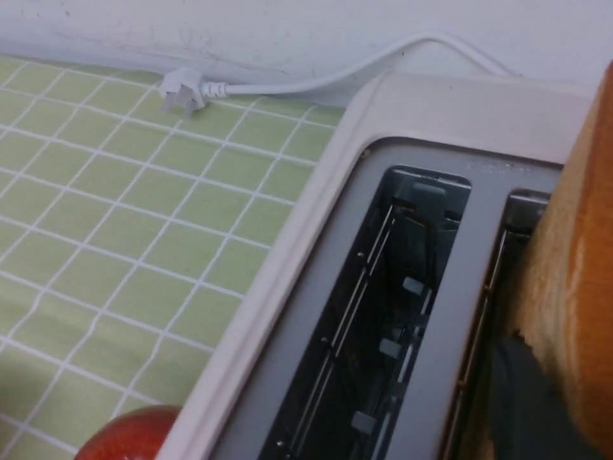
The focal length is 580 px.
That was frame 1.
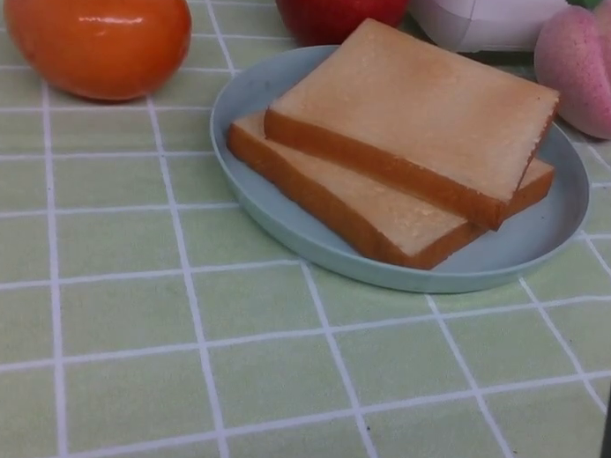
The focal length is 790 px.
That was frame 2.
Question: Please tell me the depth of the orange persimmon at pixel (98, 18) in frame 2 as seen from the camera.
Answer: Approximately 35.7 cm.

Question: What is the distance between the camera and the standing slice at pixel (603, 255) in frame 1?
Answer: Approximately 9.9 cm.

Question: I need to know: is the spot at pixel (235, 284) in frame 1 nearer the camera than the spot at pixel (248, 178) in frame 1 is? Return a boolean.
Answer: True

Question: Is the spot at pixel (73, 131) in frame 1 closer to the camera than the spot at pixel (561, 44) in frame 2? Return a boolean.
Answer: False

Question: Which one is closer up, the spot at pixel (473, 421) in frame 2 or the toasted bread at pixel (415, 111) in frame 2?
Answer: The spot at pixel (473, 421) in frame 2.

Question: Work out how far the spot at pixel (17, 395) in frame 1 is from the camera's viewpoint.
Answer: Approximately 37.5 cm.

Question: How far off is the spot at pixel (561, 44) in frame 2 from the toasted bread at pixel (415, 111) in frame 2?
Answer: Approximately 11.4 cm.

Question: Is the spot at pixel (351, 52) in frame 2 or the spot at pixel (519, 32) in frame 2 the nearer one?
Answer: The spot at pixel (351, 52) in frame 2.

